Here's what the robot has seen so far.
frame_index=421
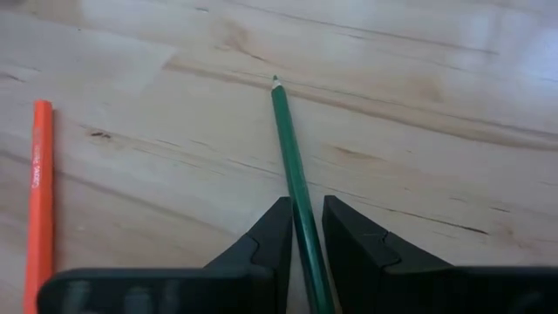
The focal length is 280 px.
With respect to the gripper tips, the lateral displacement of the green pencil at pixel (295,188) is 0.5 centimeters to the left.
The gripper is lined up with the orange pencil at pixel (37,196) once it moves 10.9 centimeters to the left and 0.1 centimeters up.
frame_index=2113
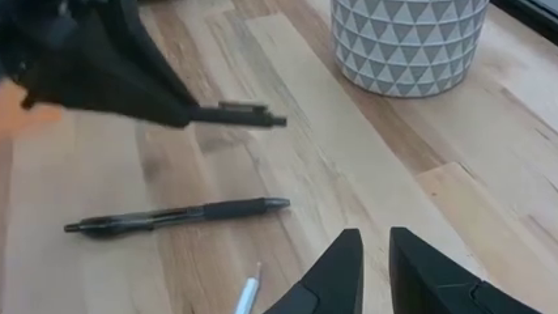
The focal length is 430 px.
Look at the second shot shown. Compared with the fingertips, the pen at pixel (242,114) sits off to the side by 6.7 centimeters to the left.
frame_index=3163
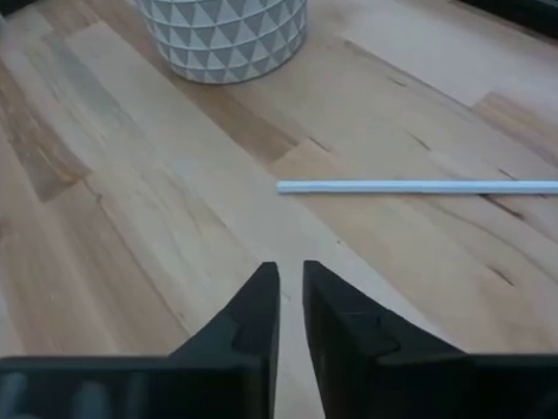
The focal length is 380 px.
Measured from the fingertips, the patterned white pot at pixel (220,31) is 20.5 centimeters away.
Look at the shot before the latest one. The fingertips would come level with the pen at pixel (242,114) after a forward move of 15.9 centimeters.
